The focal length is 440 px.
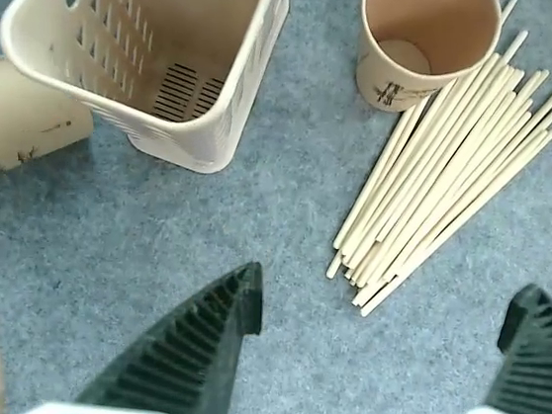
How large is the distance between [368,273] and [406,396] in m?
0.092

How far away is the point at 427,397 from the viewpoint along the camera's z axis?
0.309 m

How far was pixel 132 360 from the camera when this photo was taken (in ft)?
0.294

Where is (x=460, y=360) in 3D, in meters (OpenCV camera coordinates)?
(0.129, 0.107, 0.311)

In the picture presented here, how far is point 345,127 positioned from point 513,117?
4.87 inches

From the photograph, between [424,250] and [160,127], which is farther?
[424,250]

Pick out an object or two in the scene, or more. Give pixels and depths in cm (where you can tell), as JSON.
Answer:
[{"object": "cream slotted basket", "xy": [215, 107]}, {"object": "tipped-over paper cup", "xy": [16, 126], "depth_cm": 24.0}, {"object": "chopsticks", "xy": [441, 166], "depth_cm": 30.3}, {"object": "upright paper cup", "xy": [431, 9], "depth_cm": 27.1}]

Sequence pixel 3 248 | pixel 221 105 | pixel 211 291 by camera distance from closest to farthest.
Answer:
pixel 211 291, pixel 221 105, pixel 3 248

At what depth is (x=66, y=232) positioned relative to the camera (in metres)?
0.294

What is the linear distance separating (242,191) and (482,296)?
185 millimetres

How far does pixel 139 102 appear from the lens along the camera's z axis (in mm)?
288

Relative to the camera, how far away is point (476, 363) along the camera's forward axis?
312mm

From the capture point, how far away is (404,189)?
0.300m

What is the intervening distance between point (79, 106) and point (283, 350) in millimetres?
199

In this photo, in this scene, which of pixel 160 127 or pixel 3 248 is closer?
pixel 160 127

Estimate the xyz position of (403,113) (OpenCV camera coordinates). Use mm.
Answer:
(91, -67, 316)

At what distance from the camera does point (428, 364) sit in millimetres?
310

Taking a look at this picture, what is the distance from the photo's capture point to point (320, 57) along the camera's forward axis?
31.3cm
